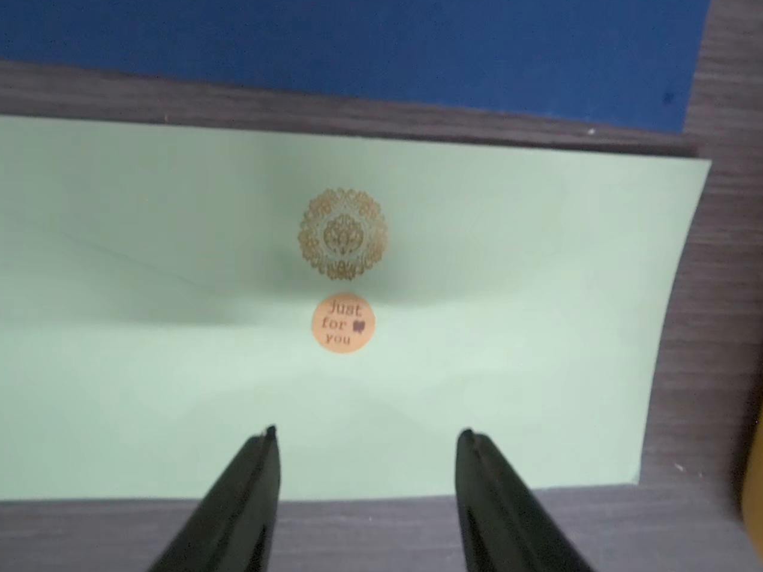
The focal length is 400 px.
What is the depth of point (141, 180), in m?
0.111
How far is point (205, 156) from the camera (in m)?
0.111
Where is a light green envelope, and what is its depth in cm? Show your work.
Location: (135, 287)
Opposite edges: (294, 498), (315, 136)
Span in the image = √((315 − 294)² + (498 − 136)²) = 363 px
Real span ≈ 11.2 cm
Distance from the camera = focal length × real span ÷ span in the image = 400 × 11.2 ÷ 363 = 12.3 cm
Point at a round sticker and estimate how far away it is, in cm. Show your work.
Location: (344, 317)
Opposite edges: (312, 323), (375, 323)
Span in the image = 375 − 312 = 63 px
Real span ≈ 1.9 cm
Distance from the camera = focal length × real span ÷ span in the image = 400 × 1.9 ÷ 63 = 12.1 cm
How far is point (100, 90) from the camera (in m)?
0.105
